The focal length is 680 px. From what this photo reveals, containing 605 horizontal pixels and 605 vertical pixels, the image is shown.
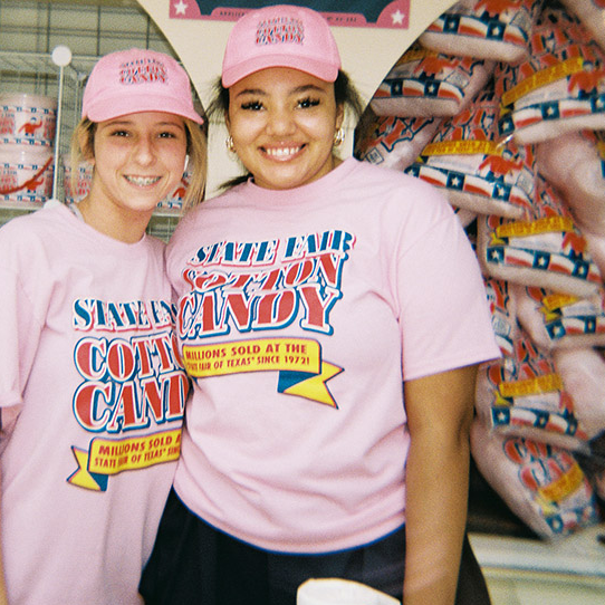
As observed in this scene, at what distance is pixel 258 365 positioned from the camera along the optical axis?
103 centimetres

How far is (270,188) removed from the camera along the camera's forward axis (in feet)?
3.62

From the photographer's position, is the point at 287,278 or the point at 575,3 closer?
the point at 287,278

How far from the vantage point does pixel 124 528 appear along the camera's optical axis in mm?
1076

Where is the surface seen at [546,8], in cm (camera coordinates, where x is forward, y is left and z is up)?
(163, -58, 71)

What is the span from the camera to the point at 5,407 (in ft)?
3.23

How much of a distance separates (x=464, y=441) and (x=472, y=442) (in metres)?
0.64

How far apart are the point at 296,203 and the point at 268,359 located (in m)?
0.26

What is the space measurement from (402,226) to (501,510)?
0.99 meters

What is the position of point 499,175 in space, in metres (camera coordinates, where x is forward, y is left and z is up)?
(1.53, -0.43, 0.28)

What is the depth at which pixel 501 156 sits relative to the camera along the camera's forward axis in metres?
1.55

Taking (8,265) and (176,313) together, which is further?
(176,313)

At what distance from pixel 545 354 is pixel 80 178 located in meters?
1.13

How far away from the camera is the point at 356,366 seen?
3.36ft

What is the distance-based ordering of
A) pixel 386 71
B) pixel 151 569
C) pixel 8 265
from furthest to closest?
pixel 386 71 > pixel 151 569 > pixel 8 265

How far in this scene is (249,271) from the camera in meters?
1.07

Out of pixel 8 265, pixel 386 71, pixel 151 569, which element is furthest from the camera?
pixel 386 71

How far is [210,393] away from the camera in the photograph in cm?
105

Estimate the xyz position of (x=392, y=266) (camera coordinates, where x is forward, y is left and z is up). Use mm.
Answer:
(1033, -131, 57)

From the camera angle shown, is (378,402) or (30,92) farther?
(30,92)

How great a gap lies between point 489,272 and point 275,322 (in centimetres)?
77

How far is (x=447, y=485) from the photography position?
1.07 meters

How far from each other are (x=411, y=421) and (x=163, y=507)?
0.42 m
